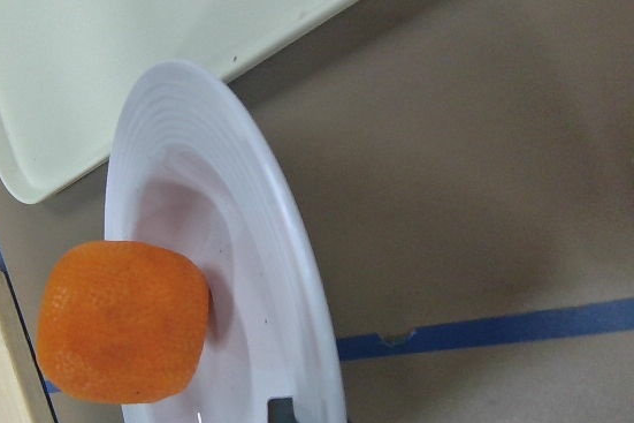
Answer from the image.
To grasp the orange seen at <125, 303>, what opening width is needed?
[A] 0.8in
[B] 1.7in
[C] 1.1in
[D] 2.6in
[D]
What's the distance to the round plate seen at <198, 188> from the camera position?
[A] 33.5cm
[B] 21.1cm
[B]
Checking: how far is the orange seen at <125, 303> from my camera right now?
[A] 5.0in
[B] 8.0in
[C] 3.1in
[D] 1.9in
[B]
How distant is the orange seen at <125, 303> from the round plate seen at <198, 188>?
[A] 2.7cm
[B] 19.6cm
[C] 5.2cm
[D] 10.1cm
[C]
